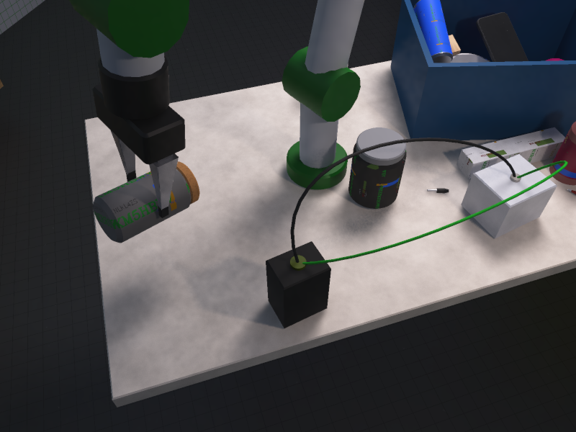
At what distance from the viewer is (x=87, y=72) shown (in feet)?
8.108

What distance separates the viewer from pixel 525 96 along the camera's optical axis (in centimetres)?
94.0

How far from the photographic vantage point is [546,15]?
1085mm

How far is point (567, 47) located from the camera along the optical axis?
1.110 metres

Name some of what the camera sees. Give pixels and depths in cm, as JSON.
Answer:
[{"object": "box", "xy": [509, 147], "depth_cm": 94.3}]

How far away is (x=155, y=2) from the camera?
0.476m

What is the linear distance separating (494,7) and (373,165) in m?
0.522

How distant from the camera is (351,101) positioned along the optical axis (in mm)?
822

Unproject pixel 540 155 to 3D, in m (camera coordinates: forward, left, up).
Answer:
(0.962, -0.476, 0.115)

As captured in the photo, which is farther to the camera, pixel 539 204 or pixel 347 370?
pixel 347 370

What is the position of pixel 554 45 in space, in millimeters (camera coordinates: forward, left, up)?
(1139, -596, 382)

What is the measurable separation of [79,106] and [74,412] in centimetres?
140.7

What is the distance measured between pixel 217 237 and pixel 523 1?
80.0 centimetres

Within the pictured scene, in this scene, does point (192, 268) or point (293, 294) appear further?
point (192, 268)

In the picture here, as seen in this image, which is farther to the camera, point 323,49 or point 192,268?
point 192,268

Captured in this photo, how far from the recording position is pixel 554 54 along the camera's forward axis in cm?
115.7

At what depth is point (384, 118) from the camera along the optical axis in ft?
3.486

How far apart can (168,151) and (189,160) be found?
1.279 feet
